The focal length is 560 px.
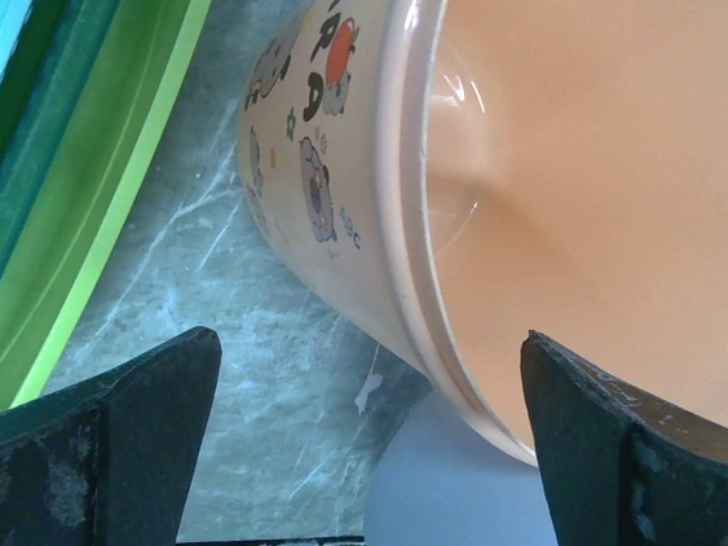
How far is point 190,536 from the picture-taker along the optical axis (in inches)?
15.22

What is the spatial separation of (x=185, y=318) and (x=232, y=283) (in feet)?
0.118

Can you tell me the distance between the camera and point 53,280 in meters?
0.284

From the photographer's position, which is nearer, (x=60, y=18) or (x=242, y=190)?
(x=60, y=18)

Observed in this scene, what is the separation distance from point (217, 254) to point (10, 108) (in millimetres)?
160

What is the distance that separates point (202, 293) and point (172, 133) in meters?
0.098

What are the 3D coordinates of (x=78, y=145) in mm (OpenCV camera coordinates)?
(-126, -56, 251)

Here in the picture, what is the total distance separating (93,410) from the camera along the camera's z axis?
0.091 m

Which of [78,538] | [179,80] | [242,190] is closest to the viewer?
[78,538]

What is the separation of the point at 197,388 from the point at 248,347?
24.8 cm

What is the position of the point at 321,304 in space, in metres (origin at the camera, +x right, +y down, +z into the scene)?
(-0.030, 0.022, 0.396)

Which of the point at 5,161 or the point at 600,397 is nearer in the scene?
the point at 600,397

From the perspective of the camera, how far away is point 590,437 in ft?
0.312

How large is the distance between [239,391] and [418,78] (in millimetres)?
303

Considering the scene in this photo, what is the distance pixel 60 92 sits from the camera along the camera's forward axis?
22.2cm

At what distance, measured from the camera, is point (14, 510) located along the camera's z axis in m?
0.071

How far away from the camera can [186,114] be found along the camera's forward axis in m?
0.335

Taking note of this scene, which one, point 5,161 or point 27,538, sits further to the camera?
point 5,161

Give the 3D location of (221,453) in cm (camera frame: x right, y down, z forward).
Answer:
(-9.7, 12.3, 38.5)

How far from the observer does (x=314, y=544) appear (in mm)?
431

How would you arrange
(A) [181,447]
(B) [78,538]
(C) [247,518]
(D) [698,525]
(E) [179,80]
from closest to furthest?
(D) [698,525] < (B) [78,538] < (A) [181,447] < (E) [179,80] < (C) [247,518]

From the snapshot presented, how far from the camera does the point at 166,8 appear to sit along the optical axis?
25.8 centimetres

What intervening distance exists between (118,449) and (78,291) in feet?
0.590
